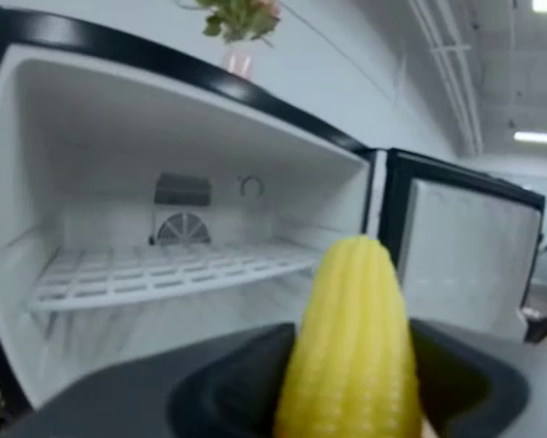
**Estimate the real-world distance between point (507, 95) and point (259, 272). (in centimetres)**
Roughly 474.9 centimeters

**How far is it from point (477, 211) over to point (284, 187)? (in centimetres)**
Roughly 35.7 centimeters

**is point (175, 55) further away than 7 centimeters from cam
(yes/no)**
Yes

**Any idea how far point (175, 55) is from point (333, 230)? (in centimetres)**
Roughly 29.2 centimeters

